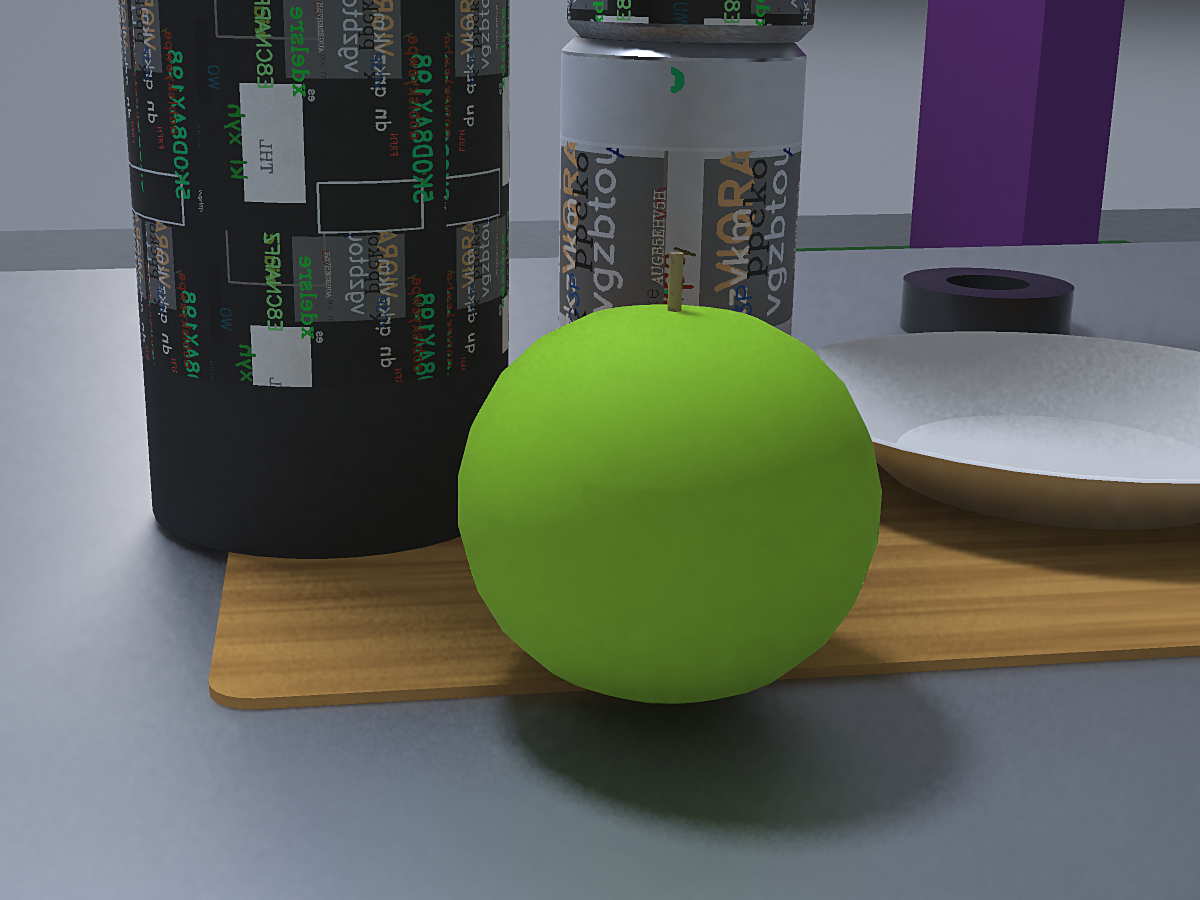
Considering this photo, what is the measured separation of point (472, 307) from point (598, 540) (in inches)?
4.70

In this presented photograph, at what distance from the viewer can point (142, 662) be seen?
0.302 meters

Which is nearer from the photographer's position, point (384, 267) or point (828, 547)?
point (828, 547)

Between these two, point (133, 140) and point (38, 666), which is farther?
point (133, 140)

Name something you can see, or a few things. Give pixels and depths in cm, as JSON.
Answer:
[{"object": "can", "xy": [679, 175], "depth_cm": 44.7}, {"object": "plate", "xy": [1033, 424], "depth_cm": 45.8}]

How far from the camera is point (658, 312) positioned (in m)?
0.273

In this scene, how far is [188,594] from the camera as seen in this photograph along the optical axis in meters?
0.336

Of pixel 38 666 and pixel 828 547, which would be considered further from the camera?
pixel 38 666

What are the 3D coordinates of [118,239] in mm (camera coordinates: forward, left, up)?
(4448, 1373, 600)

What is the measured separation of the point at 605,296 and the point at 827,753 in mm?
220

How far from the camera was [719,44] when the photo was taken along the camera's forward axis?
44.1 cm

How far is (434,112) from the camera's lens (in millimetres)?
335

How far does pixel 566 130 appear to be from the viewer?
1.534 ft

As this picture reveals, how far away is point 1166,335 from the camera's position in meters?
0.611

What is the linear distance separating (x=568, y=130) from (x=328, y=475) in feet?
0.540

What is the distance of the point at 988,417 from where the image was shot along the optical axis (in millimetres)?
464

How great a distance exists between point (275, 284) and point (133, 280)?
14.66 inches

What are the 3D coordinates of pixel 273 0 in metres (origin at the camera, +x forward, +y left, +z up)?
(0.317, 0.066, 0.091)
